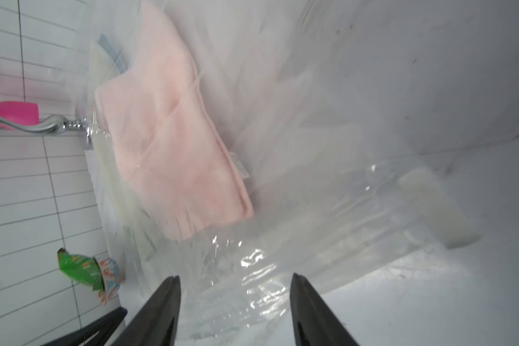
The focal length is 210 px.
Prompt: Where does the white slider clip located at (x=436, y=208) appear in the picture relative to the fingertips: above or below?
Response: Above.

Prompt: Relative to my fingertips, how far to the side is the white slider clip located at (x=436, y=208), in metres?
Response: 0.121 metres right.

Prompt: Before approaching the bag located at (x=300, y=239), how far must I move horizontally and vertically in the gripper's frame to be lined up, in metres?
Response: 0.057 metres right / 0.053 metres down.

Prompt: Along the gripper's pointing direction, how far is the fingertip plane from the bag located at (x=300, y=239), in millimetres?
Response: Roughly 83 millimetres.

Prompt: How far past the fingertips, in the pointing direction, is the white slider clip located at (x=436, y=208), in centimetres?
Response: Roughly 4.1 centimetres.

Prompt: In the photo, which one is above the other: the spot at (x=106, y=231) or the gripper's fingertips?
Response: The spot at (x=106, y=231).

